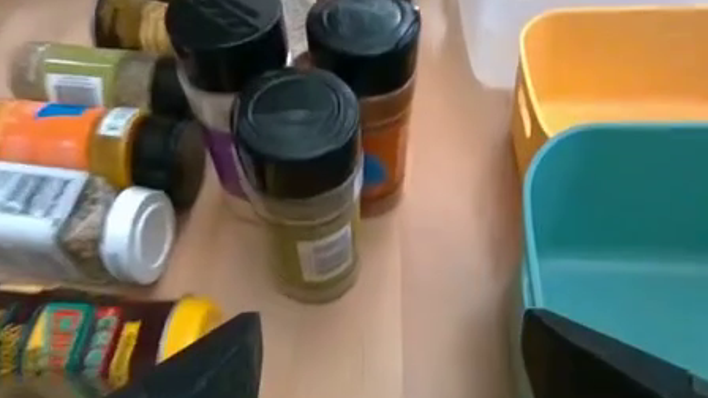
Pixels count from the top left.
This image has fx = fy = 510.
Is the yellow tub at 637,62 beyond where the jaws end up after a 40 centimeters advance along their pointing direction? Nope
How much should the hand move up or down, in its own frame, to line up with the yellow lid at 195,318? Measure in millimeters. Down: 39 millimeters
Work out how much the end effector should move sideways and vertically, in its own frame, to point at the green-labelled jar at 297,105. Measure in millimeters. Left: 25 millimeters, then up: 41 millimeters
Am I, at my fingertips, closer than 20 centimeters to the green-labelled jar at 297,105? Yep
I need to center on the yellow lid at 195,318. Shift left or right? Left
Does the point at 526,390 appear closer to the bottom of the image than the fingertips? Yep
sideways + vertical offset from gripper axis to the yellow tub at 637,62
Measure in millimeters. Right: 155 millimeters, then up: 55 millimeters
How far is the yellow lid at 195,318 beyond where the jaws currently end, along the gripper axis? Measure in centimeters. 8.2 centimeters
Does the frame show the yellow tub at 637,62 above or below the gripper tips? Above
